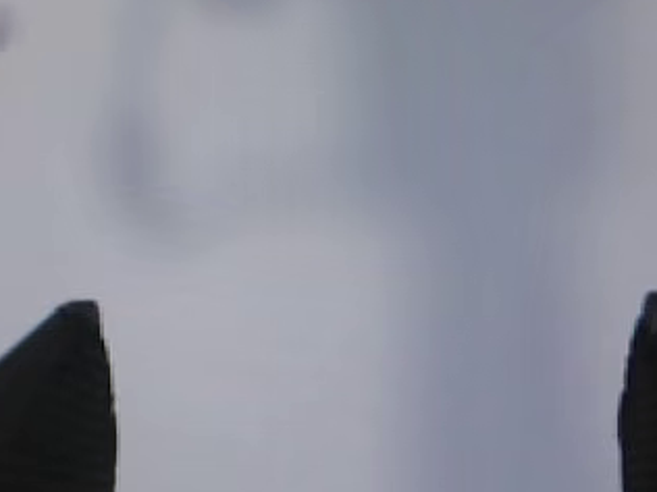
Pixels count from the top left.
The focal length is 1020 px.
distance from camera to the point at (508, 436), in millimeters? About 308 millimeters
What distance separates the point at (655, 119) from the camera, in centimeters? About 28.6 centimeters
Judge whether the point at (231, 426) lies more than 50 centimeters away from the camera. No
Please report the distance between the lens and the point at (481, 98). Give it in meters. About 0.284 meters
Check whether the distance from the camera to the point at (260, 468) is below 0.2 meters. No
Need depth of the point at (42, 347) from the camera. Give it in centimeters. About 10.6 centimeters
